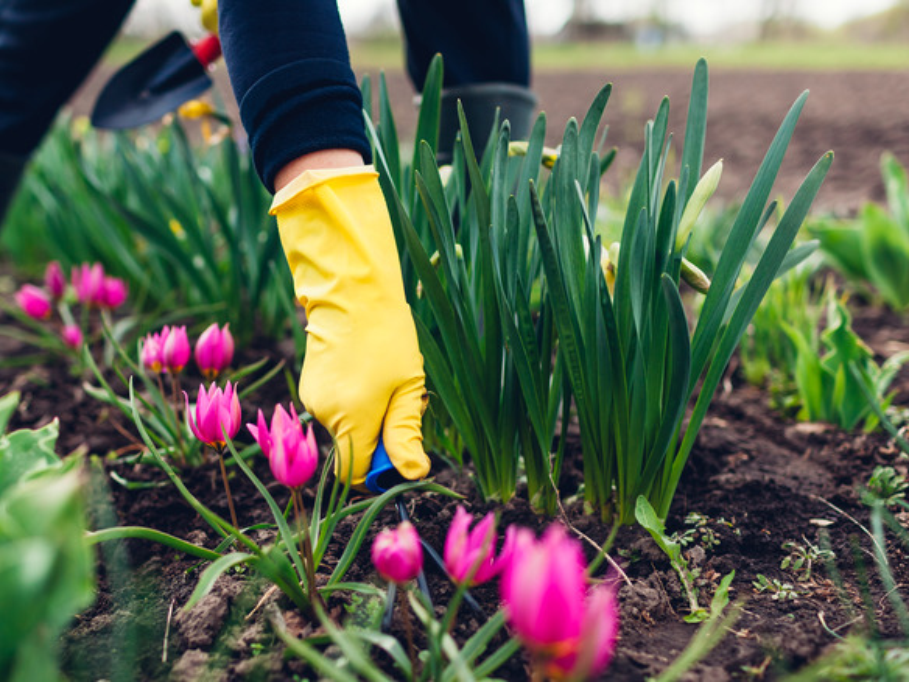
Input: What's the range from the camera to the daffodil plant at (645, 301) in millimetres?
Output: 694
Input: What is the depth value of the garden trowel in millimetres?
Output: 1072
Input: Estimate the distance from the camera to the yellow rubber glove at (354, 318). (in millimetres)
Output: 753
Input: Let me know the depth of the surface at (400, 390). (in millimetres)
Output: 747
Input: How far off is the surface at (318, 31) from whoever took this picture in millimetres?
Output: 749
Input: Compute the depth of the glove cuff at (315, 181) in camera coordinates. (in millimetres)
Output: 736
Input: depth from camera for the surface at (649, 380)
(in millimetres)
Output: 699
